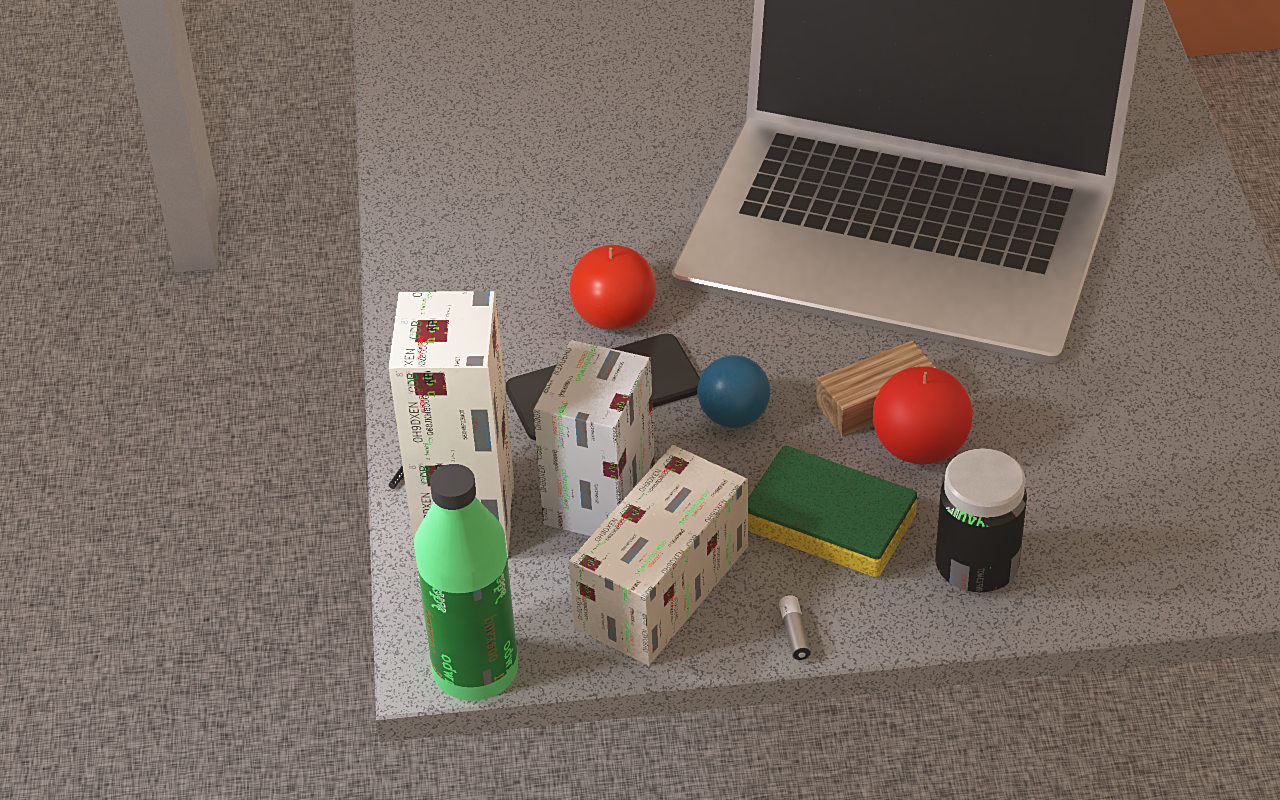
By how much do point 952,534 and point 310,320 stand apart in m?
1.65

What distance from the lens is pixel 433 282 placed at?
2.11 metres

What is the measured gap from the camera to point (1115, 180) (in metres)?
2.15

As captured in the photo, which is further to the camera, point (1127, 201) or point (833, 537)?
point (1127, 201)

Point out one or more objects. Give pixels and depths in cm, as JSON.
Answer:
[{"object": "ball", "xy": [734, 391], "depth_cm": 194.1}, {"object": "jar", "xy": [981, 520], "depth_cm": 179.6}]

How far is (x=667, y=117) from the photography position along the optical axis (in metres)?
2.25

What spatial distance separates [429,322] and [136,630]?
1.29 meters

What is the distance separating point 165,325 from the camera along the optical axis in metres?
3.32

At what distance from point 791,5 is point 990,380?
0.39 metres

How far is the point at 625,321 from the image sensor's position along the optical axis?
203.4cm

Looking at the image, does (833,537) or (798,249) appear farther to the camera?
(798,249)

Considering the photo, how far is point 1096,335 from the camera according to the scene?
2041 mm

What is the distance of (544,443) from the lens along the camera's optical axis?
1.85 meters

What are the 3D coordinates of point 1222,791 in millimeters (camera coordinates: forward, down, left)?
(2747, 425, -633)

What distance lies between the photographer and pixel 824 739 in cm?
281.3

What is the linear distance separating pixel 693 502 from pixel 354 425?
1415 millimetres

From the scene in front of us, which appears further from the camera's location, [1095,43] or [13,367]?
[13,367]

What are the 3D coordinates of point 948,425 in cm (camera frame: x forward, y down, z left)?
(190.2, 1.9, -23.2)
